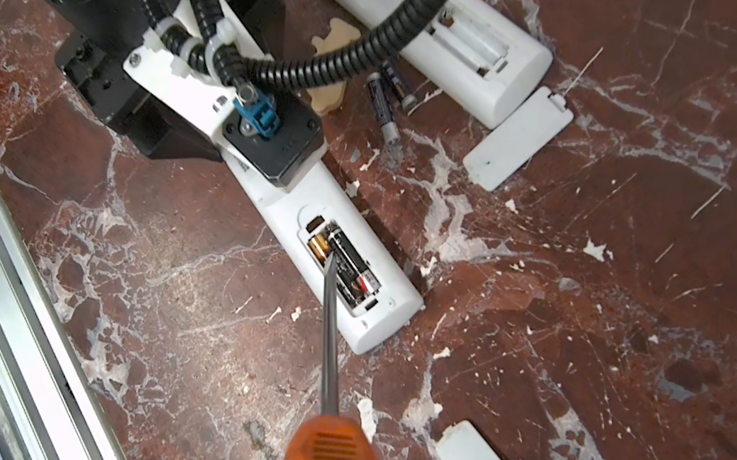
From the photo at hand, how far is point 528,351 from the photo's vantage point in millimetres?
276

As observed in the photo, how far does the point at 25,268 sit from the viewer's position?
0.329m

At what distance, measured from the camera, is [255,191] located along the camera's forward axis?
0.950 ft

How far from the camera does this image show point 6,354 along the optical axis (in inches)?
12.68

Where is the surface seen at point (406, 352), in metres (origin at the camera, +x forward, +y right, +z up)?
(0.284, 0.021, -0.069)

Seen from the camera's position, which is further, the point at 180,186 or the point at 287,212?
the point at 180,186

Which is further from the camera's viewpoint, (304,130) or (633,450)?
(633,450)

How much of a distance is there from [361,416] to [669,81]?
0.248 meters

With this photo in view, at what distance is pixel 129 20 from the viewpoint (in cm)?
20.0

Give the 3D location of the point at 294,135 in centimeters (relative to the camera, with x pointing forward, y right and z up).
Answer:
(18.7, -3.0, 3.4)

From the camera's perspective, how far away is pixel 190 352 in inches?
11.91

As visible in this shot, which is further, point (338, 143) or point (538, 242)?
point (338, 143)

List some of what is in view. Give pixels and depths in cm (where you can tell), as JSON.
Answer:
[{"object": "remote control", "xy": [379, 315], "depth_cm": 26.7}, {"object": "batteries", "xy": [342, 264]}, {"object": "counter", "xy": [693, 267], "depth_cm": 27.2}]

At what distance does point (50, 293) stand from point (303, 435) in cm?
31.2

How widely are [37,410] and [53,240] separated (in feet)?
0.371

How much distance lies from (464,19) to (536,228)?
12.3 cm

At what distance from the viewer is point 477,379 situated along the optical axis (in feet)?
0.908

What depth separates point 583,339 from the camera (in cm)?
27.3
